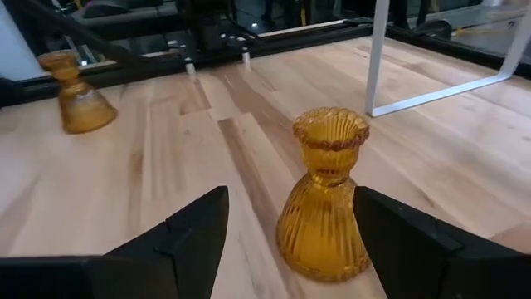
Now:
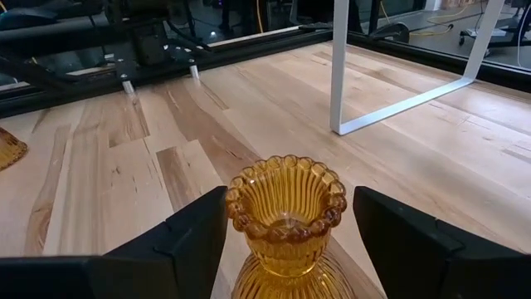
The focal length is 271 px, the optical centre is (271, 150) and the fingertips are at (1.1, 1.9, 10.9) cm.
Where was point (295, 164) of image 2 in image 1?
[338, 112]
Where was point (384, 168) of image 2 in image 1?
[409, 144]
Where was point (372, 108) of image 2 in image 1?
[405, 96]
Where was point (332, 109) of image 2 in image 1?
[368, 93]
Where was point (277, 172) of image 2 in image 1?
[326, 118]
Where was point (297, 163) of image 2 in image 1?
[339, 112]
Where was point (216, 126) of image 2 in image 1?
[265, 103]
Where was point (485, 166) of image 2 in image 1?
[502, 149]
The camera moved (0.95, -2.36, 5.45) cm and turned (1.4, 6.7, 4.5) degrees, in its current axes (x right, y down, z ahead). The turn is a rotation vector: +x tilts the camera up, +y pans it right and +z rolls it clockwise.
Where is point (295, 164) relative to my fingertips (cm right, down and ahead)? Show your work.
Same point in image 1: (338, 112)
Lens distortion: small
Without the rotation = (338, 112) rotated by (-1.4, -6.7, -4.5) degrees = (302, 116)
Shift in y = 116 - 164 = -48 px
Pixels from centre = 116 - 150 = -34 px
Depth = (focal length * move down - pixels from centre * move ahead) / shift = (271 * (-2.36) - (-34) * 5.45) / (-48) = (-639.56 - (-185.3)) / (-48) = -454.26 / (-48) = 9.5 cm
Right of the camera = (x - centre x) * depth / focal length = (295 - 271) * 9.5 / 271 = 0.8 cm
Down from the camera = (y - centre y) * depth / focal length = (164 - 150) * 9.5 / 271 = 0.5 cm
Offset = (right, down, depth) - fingertips = (0.8, 0.5, 9.5) - (1.1, 1.9, 10.9) = (-0.3, -1.4, -1.4) cm
Is that point where the fingertips would close? maybe
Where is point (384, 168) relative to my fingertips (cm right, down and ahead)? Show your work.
Same point in image 1: (409, 144)
Lens distortion: small
Without the rotation = (409, 144) rotated by (-1.4, -6.7, -4.5) degrees = (371, 142)
Shift in y = 142 - 168 = -26 px
Pixels from centre = 142 - 150 = -8 px
Depth = (focal length * move down - pixels from centre * move ahead) / shift = (271 * (-2.36) - (-8) * 5.45) / (-26) = (-639.56 - (-43.6)) / (-26) = -595.96 / (-26) = 22.9 cm
Right of the camera = (x - centre x) * depth / focal length = (384 - 271) * 22.9 / 271 = 9.5 cm
Down from the camera = (y - centre y) * depth / focal length = (168 - 150) * 22.9 / 271 = 1.5 cm
Offset = (right, down, depth) - fingertips = (9.5, 1.5, 22.9) - (1.1, 1.9, 10.9) = (8.4, -0.4, 12.0) cm
Is that point where the fingertips would close? no
